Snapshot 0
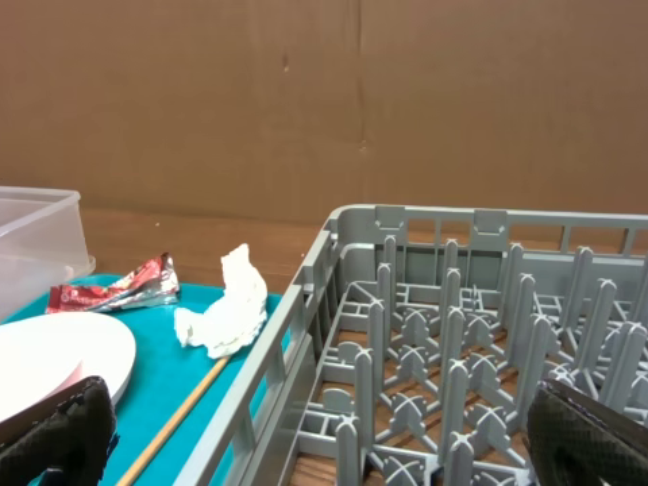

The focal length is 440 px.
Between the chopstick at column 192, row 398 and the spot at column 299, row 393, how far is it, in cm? 9.6
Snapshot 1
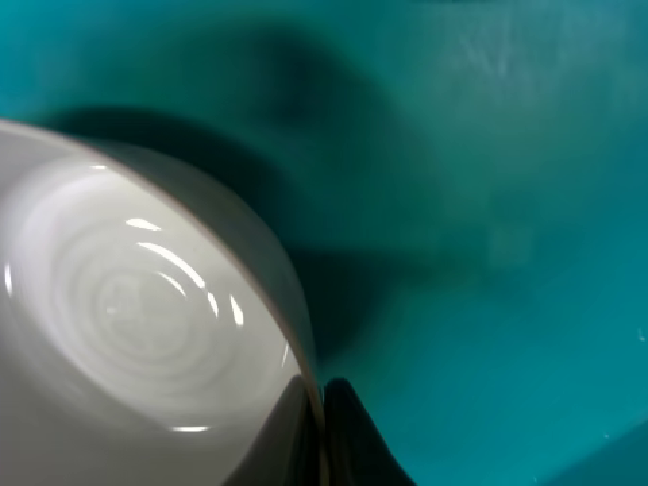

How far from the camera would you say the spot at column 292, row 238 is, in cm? 12.1
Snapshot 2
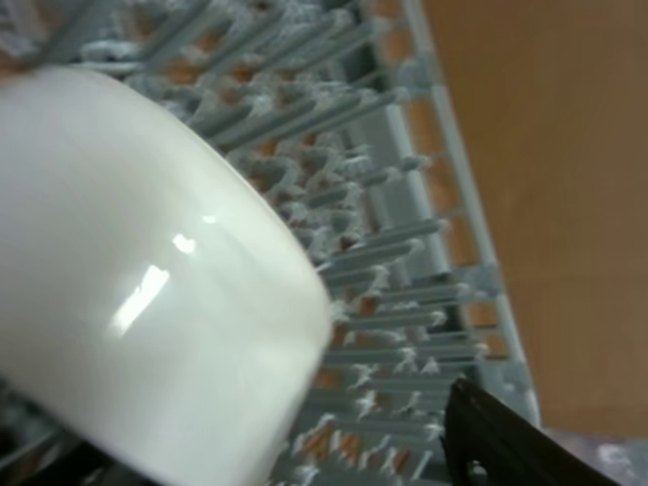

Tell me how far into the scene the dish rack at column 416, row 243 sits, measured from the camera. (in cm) 39.4
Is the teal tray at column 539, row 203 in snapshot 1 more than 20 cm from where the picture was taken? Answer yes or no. no
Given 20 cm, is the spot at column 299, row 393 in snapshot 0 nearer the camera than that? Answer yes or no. no
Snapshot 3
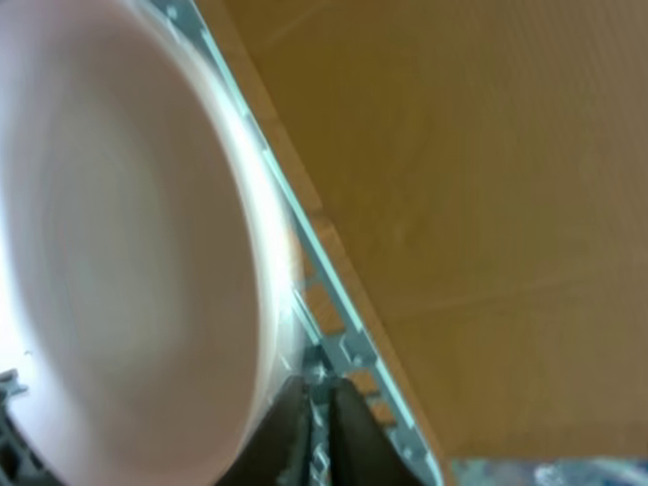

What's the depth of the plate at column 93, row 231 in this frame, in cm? 18.9
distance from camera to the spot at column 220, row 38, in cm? 49.2
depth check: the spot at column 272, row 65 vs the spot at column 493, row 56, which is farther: spot at column 272, row 65
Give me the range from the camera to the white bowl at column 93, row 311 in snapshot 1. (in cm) 12.5
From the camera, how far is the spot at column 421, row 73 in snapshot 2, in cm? 36.2
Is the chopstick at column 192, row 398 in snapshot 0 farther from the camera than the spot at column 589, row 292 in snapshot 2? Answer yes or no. no
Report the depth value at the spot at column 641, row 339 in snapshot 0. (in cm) 25.7
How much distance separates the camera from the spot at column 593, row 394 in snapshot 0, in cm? 31.8
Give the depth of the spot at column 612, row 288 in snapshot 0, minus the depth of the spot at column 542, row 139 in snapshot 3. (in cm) -10.7
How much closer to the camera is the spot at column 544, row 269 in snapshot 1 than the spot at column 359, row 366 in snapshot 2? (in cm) 21.5
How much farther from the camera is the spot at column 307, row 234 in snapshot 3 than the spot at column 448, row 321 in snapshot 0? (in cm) 4.8
